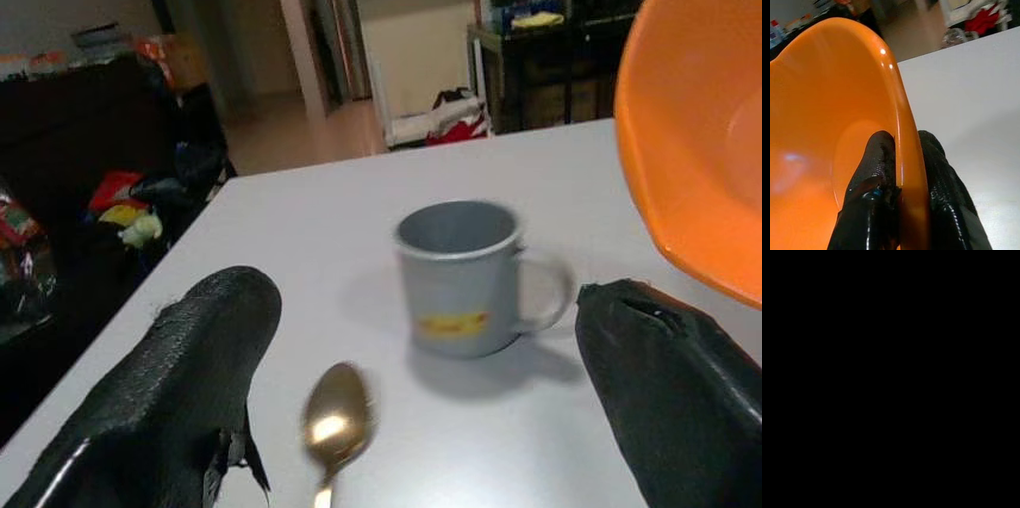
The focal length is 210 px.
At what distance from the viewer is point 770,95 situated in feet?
0.526

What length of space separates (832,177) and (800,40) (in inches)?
4.36

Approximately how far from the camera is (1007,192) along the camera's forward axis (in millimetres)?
223

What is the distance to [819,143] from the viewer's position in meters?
0.178

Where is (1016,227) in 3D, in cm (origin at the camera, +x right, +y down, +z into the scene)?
(10.9, 9.2, 19.8)

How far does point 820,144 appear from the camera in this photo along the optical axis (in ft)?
0.583

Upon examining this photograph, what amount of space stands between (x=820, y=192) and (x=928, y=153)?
0.138 metres

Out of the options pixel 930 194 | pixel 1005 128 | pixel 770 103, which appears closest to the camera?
pixel 930 194

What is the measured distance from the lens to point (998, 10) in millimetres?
1390

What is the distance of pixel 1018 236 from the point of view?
193 mm

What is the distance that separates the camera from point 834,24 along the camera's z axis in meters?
0.091

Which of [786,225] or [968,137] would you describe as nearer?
[786,225]

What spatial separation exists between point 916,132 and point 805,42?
0.092 metres

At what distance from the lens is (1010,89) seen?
333mm

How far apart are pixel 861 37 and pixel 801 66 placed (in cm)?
7.8

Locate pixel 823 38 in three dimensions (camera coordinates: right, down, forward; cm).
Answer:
(-3.6, -4.4, 10.5)

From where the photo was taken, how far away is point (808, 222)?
171 mm

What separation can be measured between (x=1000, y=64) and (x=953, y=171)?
0.389 meters

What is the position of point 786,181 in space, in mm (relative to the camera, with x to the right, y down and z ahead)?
(-93, 48, 179)

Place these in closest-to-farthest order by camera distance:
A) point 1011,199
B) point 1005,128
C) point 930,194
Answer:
point 930,194 < point 1011,199 < point 1005,128

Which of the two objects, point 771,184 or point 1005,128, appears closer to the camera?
point 771,184

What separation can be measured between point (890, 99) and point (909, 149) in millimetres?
17

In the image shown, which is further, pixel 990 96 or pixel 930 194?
pixel 990 96
